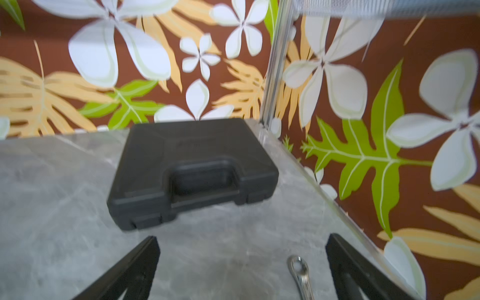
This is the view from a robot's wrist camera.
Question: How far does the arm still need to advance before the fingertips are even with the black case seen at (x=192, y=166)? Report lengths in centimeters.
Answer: roughly 15.0 cm

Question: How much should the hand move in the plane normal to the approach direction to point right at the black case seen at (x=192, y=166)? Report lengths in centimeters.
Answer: 7.0 cm left, 4.5 cm down

